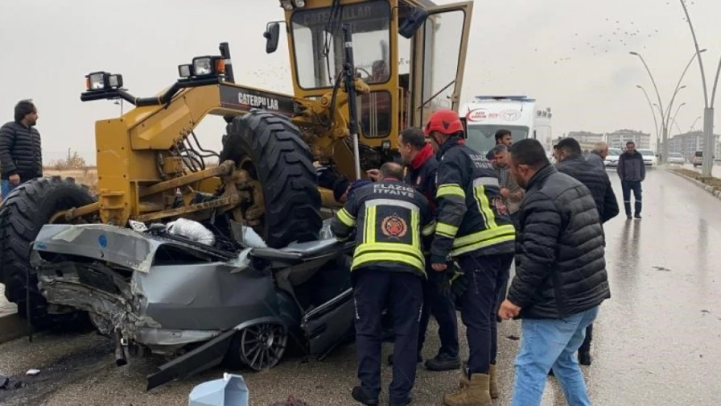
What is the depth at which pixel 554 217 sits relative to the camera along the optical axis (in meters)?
3.32

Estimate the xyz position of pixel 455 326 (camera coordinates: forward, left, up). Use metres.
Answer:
(5.03, -0.71, -0.92)

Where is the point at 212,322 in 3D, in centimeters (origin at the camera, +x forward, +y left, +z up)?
(444, 98, -79)

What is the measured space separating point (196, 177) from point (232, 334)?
1413mm

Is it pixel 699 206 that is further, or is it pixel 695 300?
pixel 699 206

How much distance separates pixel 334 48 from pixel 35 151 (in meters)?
3.47

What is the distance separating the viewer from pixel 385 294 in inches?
169

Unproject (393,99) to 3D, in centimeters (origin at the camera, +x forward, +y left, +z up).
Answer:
(729, -36, 113)

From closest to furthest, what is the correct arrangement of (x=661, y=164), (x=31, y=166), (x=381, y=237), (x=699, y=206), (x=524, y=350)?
(x=524, y=350)
(x=381, y=237)
(x=31, y=166)
(x=699, y=206)
(x=661, y=164)

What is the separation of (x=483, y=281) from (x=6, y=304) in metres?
4.45

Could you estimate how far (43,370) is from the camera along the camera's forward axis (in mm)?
4920

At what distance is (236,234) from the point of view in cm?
500

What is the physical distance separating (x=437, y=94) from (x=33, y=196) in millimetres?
4666

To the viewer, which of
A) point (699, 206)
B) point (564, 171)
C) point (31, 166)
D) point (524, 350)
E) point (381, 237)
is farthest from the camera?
point (699, 206)

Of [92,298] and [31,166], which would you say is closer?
[92,298]

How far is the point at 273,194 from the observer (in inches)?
198

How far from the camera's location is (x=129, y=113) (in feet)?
17.9

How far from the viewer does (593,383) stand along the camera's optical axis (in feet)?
15.6

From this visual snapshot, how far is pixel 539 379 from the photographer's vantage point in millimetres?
3444

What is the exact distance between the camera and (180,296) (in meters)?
4.33

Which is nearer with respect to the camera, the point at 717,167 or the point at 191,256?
the point at 191,256

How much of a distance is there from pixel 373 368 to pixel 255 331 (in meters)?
0.96

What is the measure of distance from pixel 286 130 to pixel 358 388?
6.60ft
